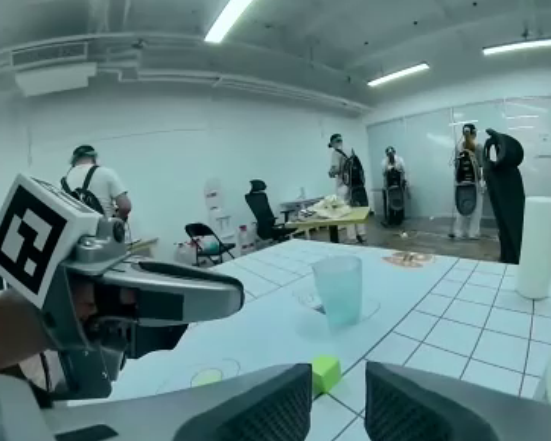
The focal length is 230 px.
The depth of pixel column 337, row 204 is 1.74m.
From the lens, pixel column 542, row 152 is about 2.22m away.
A string stretched from pixel column 340, row 280 to pixel column 442, row 219 would measure 4.83m.
From where the picture was taken, pixel column 340, row 280 is about 0.31m away.
The camera's distance to pixel column 442, row 219 comes out to 3.87m.
The depth of pixel column 194, row 88 is 3.59m.
